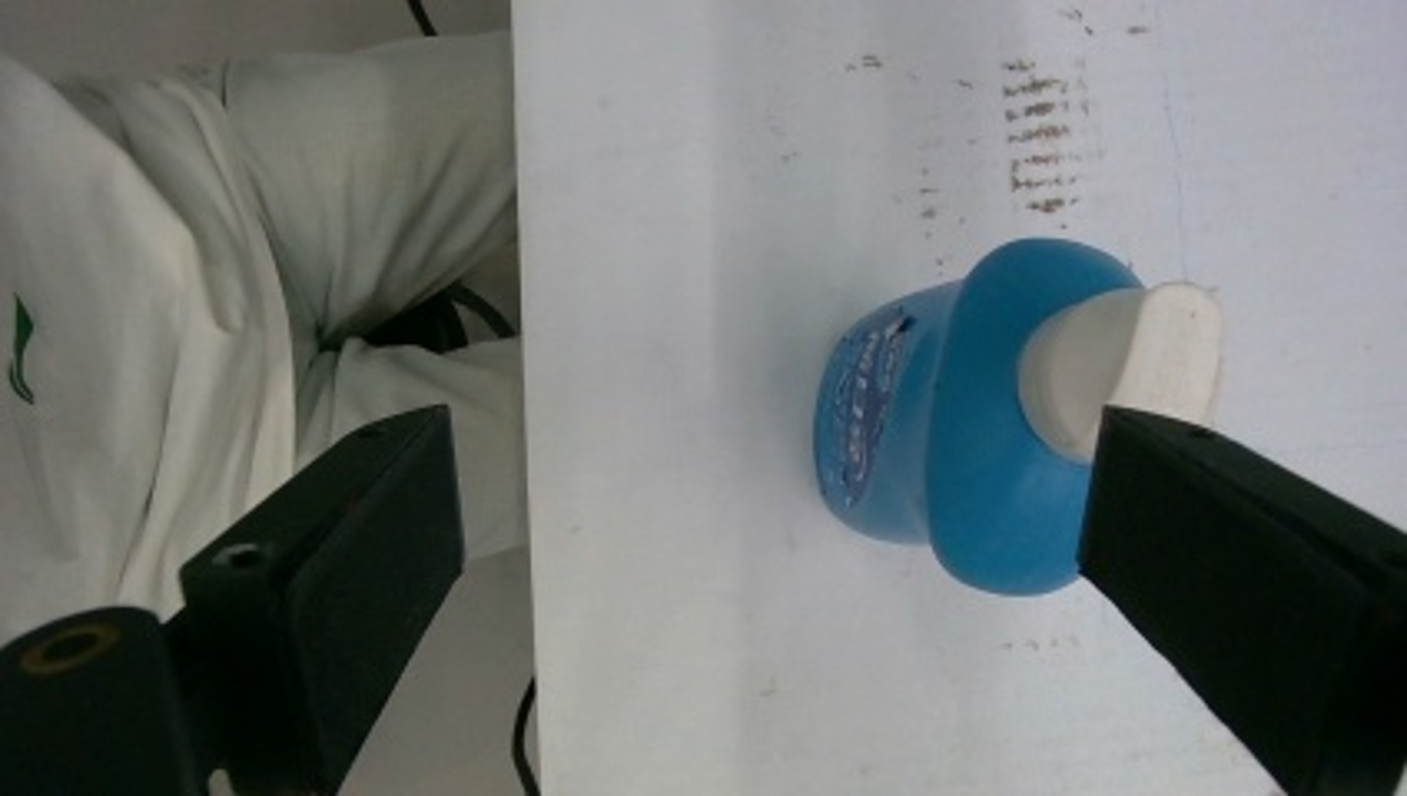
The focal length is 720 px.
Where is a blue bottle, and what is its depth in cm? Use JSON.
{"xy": [940, 472], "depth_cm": 16.1}
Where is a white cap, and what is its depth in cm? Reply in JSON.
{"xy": [1126, 353], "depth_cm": 12.4}
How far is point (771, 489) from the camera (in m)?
0.316
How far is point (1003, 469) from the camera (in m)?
0.150
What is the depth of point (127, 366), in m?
0.357
